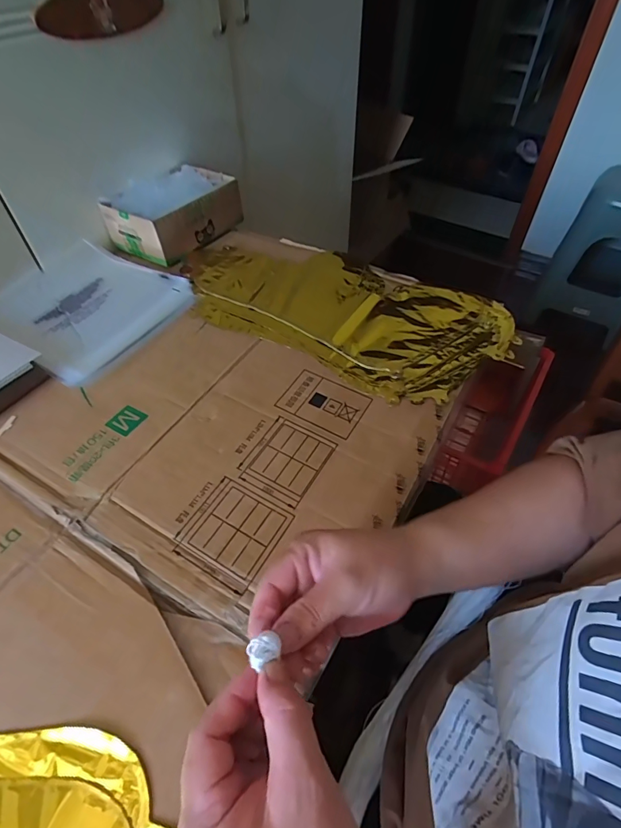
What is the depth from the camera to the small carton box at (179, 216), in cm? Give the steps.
Edges: (109, 237), (239, 188)
True size across the view ≈ 22.3 cm
Size in pixels = √((239 − 109)² + (237 − 188)²) = 139 px
Focal length ≈ 430 px
Distance from the camera = focal length × true size ÷ size in pixels = 430 × 22.3 ÷ 139 = 69.0 cm
